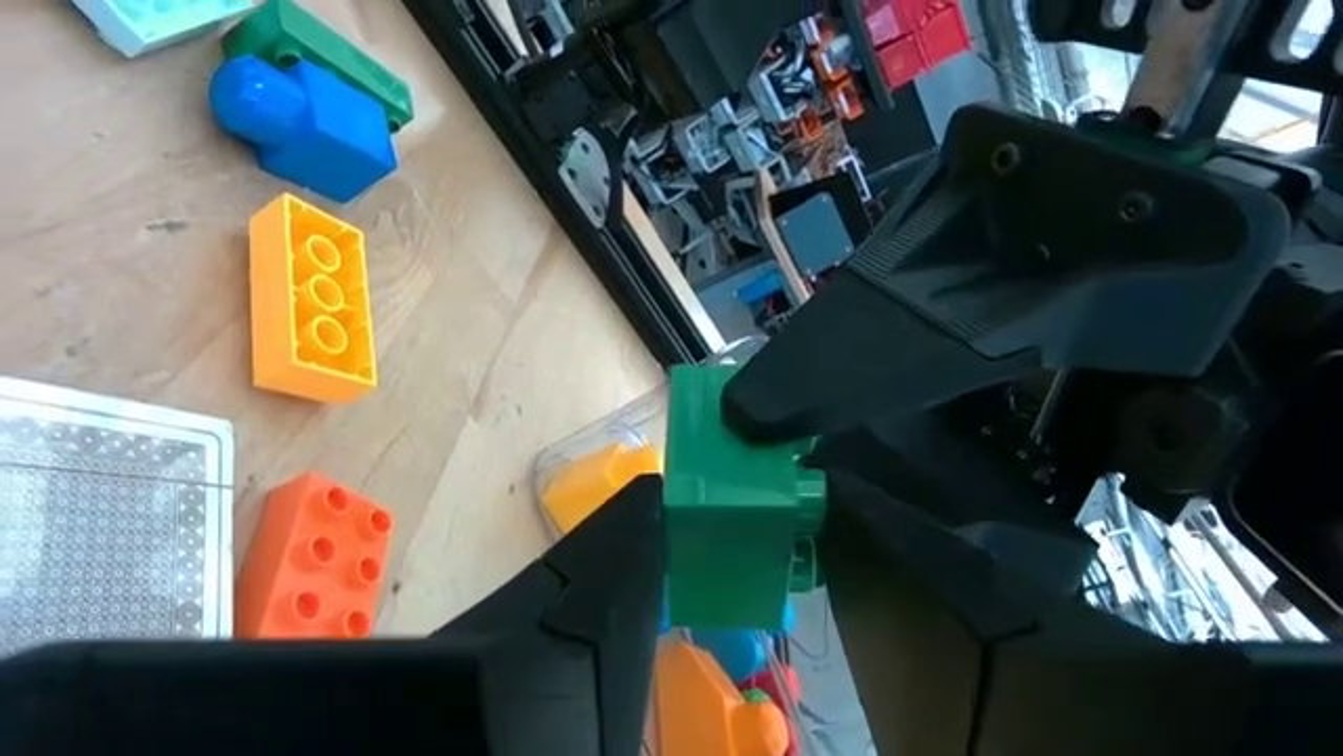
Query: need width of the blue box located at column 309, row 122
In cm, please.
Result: 4.4 cm
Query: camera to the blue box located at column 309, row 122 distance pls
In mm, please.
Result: 240 mm
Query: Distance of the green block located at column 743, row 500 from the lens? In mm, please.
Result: 98 mm
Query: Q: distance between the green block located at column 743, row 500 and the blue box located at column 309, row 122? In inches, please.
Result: 9.0 in
